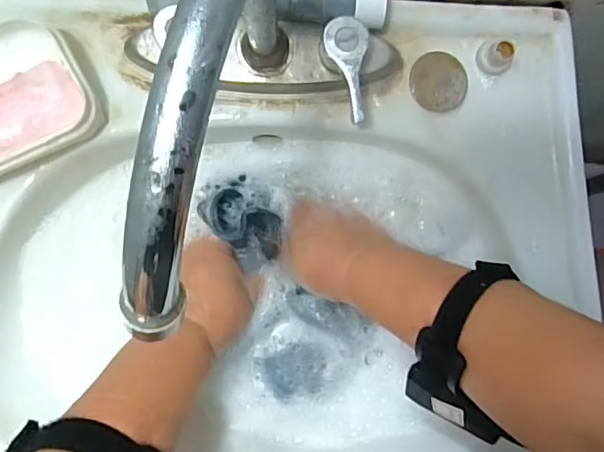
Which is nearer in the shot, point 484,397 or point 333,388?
point 484,397

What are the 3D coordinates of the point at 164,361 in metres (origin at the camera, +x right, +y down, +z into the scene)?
(-0.079, 0.079, 0.336)

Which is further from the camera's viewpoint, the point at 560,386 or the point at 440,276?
the point at 440,276

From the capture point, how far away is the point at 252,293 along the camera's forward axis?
17.12 inches

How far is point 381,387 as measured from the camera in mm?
434

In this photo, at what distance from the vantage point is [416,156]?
41.0 centimetres

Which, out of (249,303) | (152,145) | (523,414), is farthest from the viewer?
(249,303)

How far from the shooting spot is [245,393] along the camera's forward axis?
438 millimetres

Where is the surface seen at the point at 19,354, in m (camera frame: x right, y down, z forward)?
(-0.193, 0.089, 0.405)

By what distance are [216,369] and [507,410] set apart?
0.756 feet

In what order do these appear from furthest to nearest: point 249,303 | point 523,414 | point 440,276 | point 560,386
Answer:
1. point 249,303
2. point 440,276
3. point 523,414
4. point 560,386

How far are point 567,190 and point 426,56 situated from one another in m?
0.14

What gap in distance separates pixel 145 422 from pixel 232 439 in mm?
126

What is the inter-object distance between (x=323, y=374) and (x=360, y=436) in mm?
55

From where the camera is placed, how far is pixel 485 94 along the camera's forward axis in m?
0.40

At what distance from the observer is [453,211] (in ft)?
1.39

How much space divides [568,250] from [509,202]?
5.5 cm

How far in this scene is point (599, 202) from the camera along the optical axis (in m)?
0.93

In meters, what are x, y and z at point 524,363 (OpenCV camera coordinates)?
(0.110, 0.068, 0.268)

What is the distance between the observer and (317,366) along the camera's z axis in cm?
42.8

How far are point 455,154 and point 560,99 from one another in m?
0.09

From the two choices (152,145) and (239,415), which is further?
(239,415)

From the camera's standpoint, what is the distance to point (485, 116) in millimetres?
401
